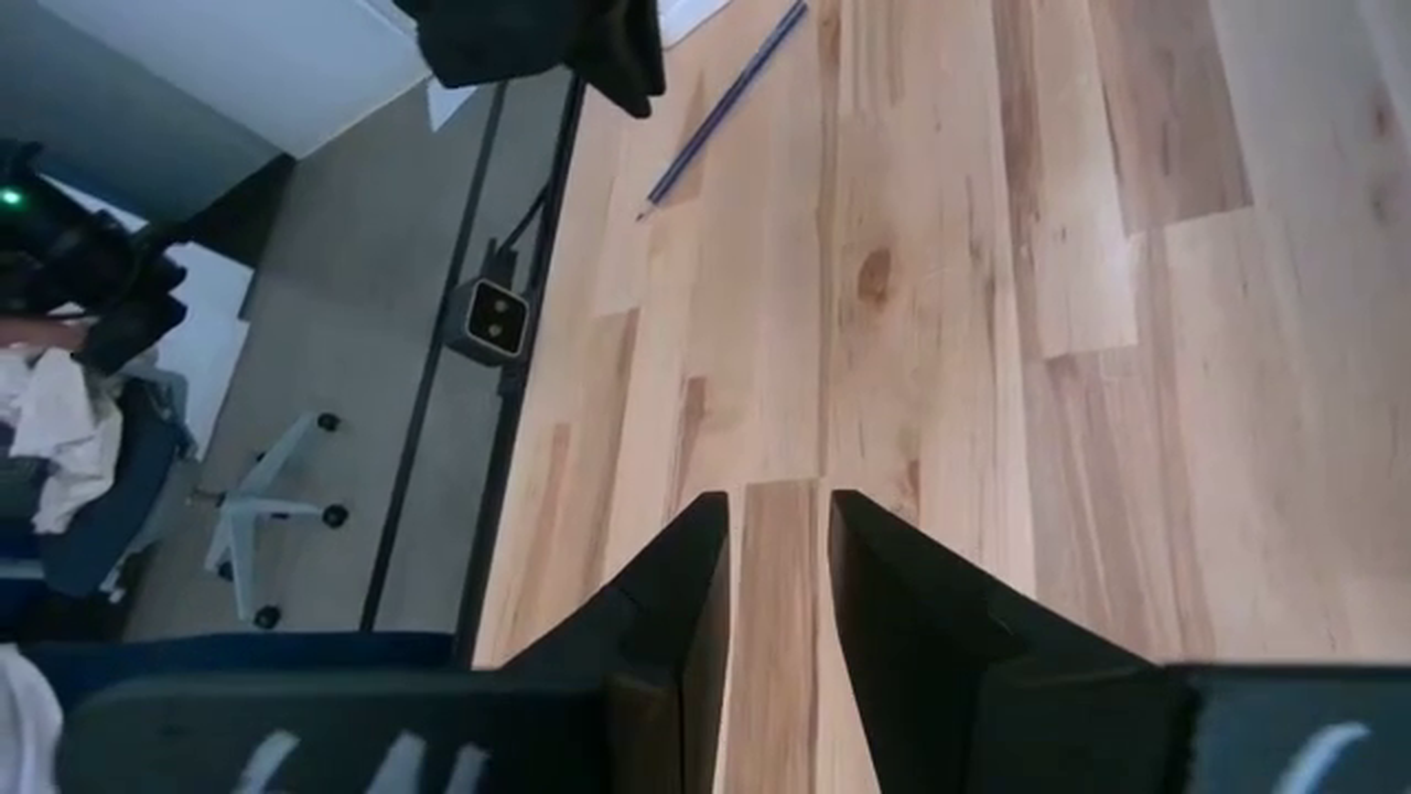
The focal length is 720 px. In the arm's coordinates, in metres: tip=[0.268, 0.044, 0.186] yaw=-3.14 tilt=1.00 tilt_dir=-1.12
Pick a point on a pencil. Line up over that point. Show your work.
Pencil: at (717, 117)
Spot straight below the gripper: (1060, 671)
Gap right in the image ≈ -0.133 m
Gap up in the image ≈ 0.351 m
Image right, in the arm's axes = (cos(yaw), sin(yaw)) = (cos(-3.14), sin(-3.14)) = (-1.000, -0.002)
Image up, in the arm's axes = (-sin(yaw), cos(yaw)) = (0.002, -1.000)
Move = gap right * image right + gap up * image up = -0.133 * (-1.000, -0.002) + 0.351 * (0.002, -1.000) = (0.134, -0.351) m
Target = tip + move = (0.268, 0.044) + (0.134, -0.351) = (0.402, -0.307) m
Distance to move = sqrt(0.134^2 + (-0.351)^2) = 0.376 m
Lined up before the move (within 0.02 m)? 0.376 >= 0.02, so no
